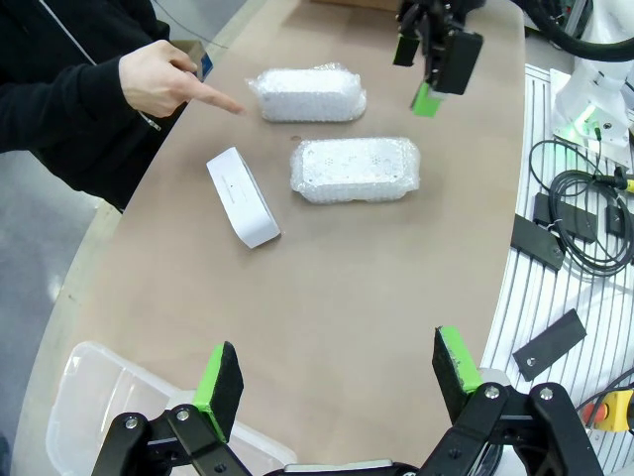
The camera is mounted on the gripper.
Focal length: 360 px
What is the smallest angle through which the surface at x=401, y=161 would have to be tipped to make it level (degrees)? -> approximately 8 degrees
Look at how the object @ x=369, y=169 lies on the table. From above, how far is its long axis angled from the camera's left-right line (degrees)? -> approximately 0 degrees
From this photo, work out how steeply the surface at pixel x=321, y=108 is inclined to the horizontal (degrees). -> approximately 90 degrees
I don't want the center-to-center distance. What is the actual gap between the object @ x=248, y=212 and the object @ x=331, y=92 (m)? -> approximately 0.10 meters
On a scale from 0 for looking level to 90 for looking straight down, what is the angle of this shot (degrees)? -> approximately 68 degrees
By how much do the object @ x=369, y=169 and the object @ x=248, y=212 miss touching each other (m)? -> approximately 0.04 meters
